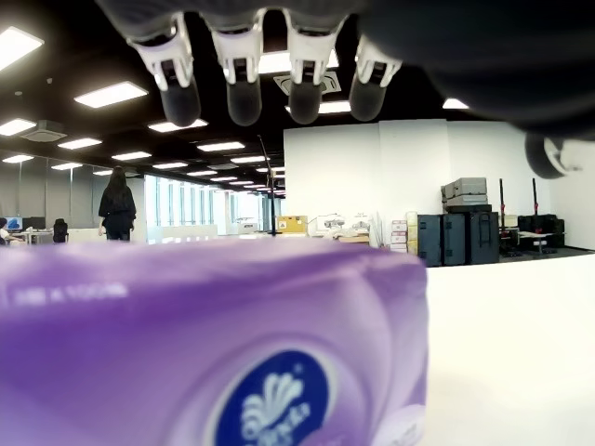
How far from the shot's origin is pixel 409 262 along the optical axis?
0.094m

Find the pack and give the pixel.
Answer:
[204, 344]
